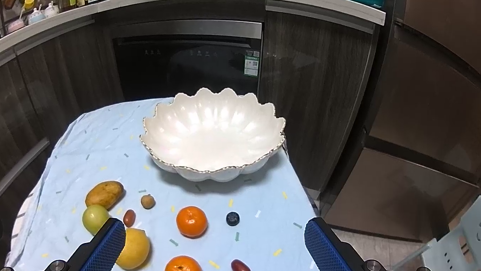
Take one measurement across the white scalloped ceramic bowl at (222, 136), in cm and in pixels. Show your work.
True span ≈ 27.0 cm
Opposite edges: (144, 133), (284, 135)
Apparent span = √((284 - 144)² + (135 - 133)²) = 140 px
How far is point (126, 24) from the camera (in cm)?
65.0
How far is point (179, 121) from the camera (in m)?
0.497
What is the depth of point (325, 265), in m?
0.080
